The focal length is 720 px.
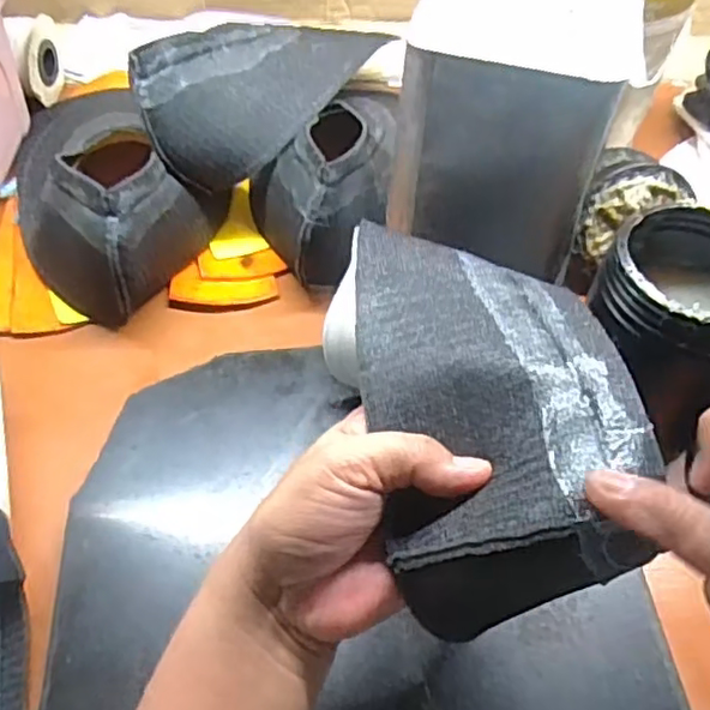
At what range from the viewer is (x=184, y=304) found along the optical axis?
526mm

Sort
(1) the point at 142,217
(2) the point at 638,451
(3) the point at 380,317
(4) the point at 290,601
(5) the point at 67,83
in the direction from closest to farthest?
(2) the point at 638,451 < (4) the point at 290,601 < (3) the point at 380,317 < (1) the point at 142,217 < (5) the point at 67,83

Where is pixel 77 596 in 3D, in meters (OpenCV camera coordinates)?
(-0.147, 0.128, 0.382)

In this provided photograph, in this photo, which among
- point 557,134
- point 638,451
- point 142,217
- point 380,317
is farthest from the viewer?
point 142,217

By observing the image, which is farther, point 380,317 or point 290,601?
point 380,317

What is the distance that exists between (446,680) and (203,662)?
0.15m

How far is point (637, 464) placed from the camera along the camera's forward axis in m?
0.24

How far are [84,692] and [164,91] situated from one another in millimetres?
355

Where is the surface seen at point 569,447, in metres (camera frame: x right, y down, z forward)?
(0.074, 0.032, 0.250)

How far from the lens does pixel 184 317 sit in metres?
0.53

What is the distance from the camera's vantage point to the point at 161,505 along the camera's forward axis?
41.0 cm

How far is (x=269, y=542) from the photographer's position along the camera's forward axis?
0.858 ft

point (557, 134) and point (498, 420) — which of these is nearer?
point (498, 420)

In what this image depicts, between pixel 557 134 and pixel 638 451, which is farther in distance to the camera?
pixel 557 134

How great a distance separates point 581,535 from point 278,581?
11.0 cm

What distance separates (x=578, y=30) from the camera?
354mm

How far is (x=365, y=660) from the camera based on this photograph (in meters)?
0.37

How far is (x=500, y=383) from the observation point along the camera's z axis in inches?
10.84

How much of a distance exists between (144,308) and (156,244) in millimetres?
56

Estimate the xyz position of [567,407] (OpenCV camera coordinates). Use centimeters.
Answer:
(7.7, 1.9, 26.0)

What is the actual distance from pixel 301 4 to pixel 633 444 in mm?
590

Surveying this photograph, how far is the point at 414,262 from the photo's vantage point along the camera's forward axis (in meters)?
0.32

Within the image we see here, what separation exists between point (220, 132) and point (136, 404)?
0.19 m
